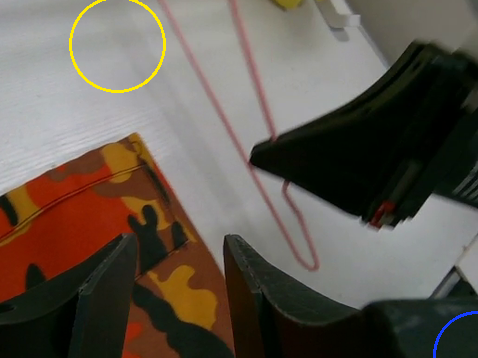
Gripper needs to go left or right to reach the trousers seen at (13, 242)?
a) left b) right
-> a)
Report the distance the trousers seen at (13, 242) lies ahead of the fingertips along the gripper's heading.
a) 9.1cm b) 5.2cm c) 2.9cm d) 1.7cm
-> b)
